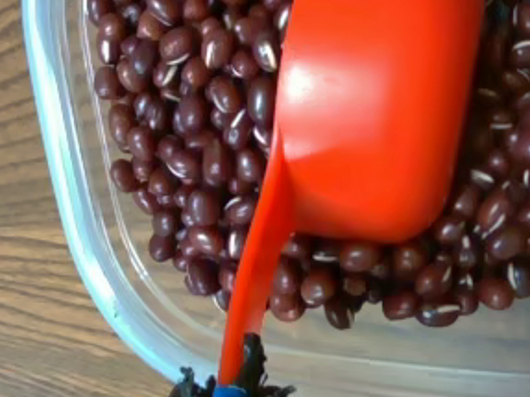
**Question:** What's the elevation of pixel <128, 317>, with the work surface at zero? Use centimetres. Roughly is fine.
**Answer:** Roughly 7 centimeters

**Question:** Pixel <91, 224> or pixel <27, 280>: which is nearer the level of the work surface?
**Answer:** Pixel <27, 280>

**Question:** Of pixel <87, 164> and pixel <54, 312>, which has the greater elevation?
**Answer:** Pixel <87, 164>

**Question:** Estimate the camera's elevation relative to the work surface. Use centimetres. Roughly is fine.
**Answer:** Roughly 16 centimeters

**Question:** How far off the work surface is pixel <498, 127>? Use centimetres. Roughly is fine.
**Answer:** Roughly 3 centimeters

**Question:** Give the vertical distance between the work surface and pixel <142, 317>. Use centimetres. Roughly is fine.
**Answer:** Roughly 7 centimeters

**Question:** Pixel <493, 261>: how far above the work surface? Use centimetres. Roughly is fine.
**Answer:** Roughly 4 centimeters

